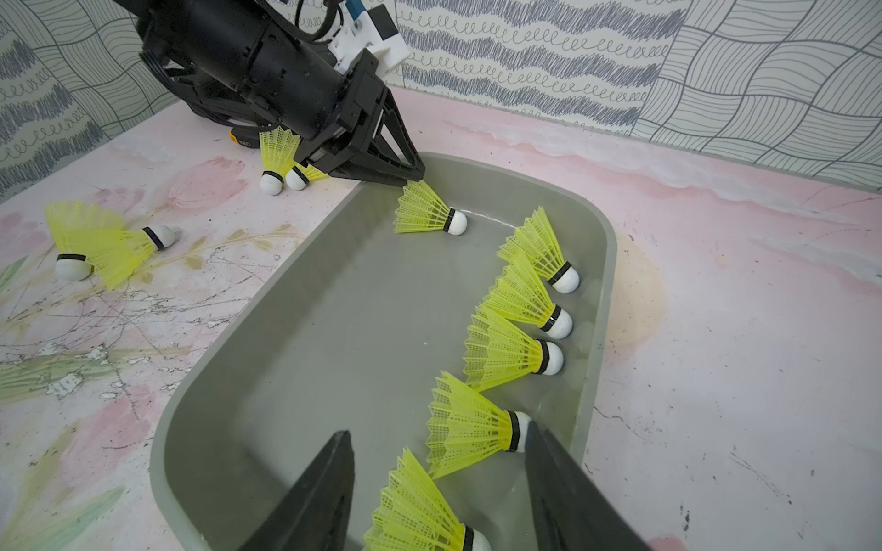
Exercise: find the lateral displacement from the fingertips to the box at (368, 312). Left: 2.8in.
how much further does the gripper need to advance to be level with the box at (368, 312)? About 7.7in.
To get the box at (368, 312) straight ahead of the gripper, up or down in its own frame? Down.
